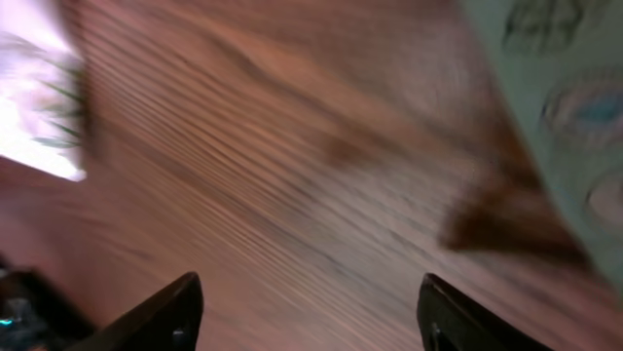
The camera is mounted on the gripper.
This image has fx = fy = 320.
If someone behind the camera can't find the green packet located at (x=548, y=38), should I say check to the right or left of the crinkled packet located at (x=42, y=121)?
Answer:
right
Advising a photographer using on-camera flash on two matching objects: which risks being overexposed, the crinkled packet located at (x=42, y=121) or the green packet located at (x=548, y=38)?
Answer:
the green packet
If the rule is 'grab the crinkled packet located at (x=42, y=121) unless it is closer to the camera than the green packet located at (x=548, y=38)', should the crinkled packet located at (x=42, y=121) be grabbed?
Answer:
yes
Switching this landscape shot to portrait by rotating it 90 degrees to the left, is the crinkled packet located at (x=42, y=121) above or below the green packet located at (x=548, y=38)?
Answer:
below
